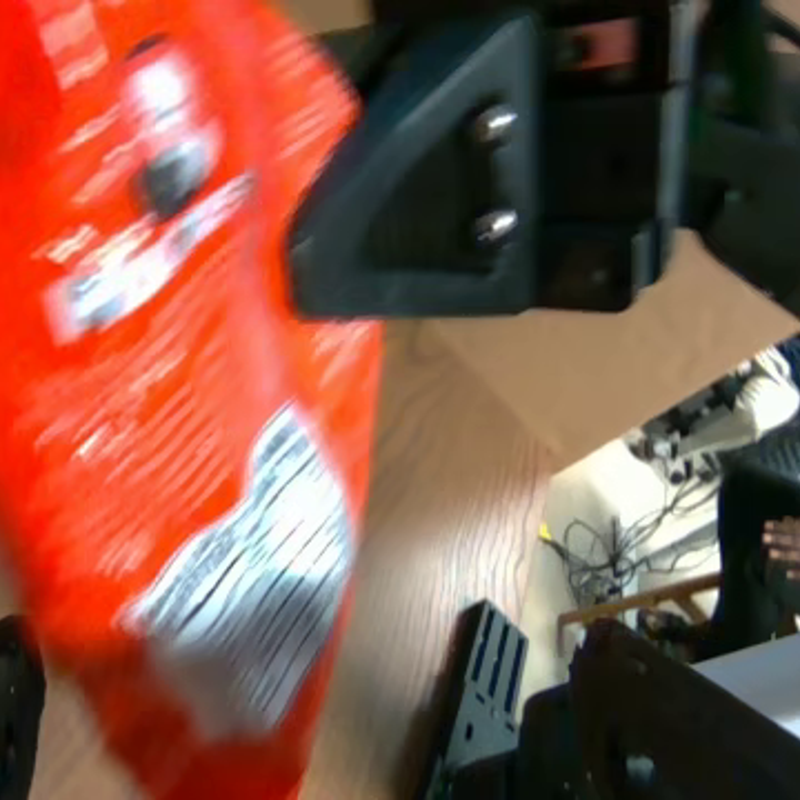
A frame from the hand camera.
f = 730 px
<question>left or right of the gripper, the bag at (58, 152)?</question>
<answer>left</answer>
